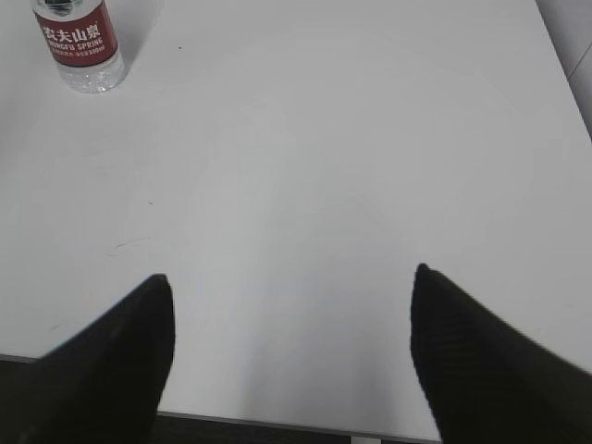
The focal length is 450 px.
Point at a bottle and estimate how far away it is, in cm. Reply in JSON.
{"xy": [77, 28], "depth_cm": 40.7}
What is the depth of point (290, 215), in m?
0.39
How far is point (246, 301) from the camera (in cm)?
34.4
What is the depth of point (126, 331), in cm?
8.9
